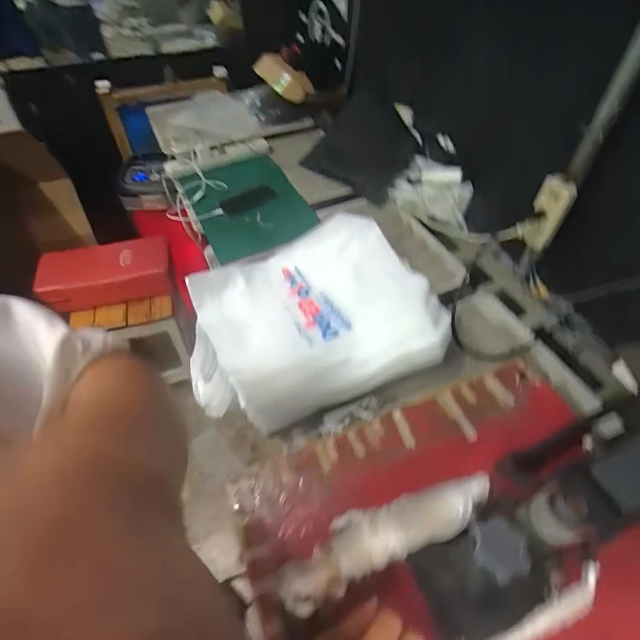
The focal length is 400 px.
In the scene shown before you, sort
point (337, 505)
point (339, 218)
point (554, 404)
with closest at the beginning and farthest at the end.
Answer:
point (337, 505) < point (554, 404) < point (339, 218)

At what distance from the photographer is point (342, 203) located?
1.12m

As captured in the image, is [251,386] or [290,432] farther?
[290,432]

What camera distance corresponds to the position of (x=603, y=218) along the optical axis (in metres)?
0.72

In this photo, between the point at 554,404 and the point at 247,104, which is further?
the point at 247,104

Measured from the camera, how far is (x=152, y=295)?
130.4 centimetres

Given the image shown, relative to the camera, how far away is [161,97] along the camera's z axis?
1.44 metres

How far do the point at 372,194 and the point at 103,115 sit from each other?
1060 millimetres

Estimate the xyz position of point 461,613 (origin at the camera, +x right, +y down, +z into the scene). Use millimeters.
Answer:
(144, 298, 404)

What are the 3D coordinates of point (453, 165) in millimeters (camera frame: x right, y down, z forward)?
(337, -391, 1011)

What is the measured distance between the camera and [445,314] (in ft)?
2.44

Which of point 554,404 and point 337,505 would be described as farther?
point 554,404

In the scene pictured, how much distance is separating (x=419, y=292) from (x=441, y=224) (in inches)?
13.62

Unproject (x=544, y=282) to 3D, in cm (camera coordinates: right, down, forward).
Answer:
(49.5, -8.3, 88.1)

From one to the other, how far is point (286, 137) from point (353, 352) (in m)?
1.03

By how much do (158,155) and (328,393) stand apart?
120.5 centimetres

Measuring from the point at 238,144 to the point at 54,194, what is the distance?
838 millimetres

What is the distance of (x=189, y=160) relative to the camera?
3.809 ft

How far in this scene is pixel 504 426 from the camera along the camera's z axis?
1.735 ft

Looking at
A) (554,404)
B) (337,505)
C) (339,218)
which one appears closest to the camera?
(337,505)

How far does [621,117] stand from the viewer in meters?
0.65

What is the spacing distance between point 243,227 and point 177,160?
300 mm

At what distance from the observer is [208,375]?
0.77m
